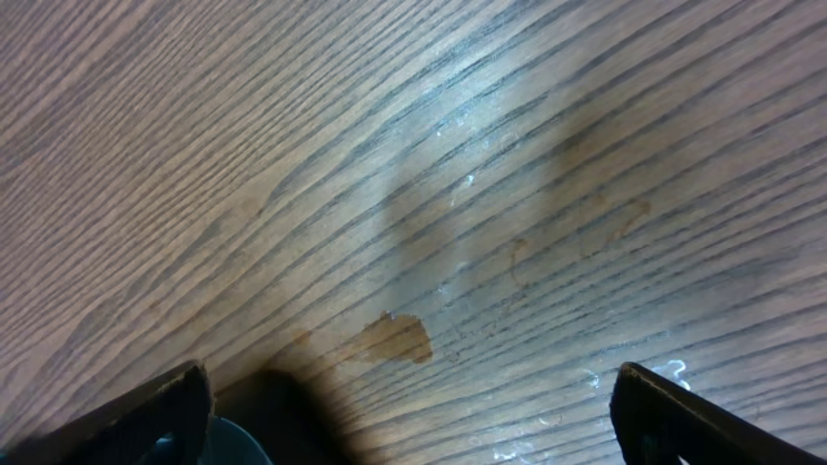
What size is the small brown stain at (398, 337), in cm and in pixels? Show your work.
True span ≈ 3.7 cm
Endpoints: (350, 339), (427, 337)
Span in the image = √((427 − 350)² + (339 − 337)²) = 77 px
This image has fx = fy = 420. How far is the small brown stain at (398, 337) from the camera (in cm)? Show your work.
Depth = focal length × true span ÷ span in the image = 420 × 3.7 ÷ 77 = 20.2 cm
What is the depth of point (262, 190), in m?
0.186
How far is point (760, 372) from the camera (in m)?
0.153
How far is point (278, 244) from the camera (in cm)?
19.1
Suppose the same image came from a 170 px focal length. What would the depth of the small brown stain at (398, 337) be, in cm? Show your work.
Depth = focal length × true span ÷ span in the image = 170 × 3.7 ÷ 77 = 8.2 cm
